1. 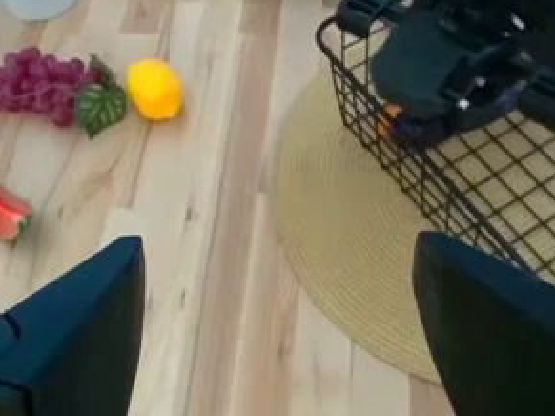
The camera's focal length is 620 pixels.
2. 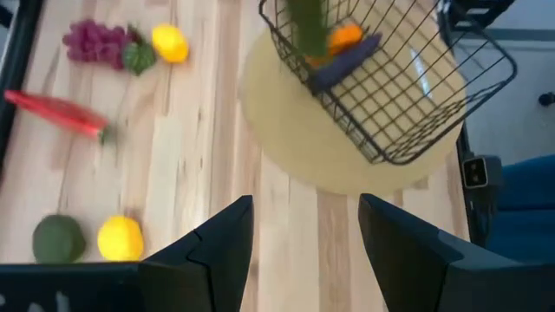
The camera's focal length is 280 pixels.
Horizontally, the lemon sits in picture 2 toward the left.
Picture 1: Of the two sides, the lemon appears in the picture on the left.
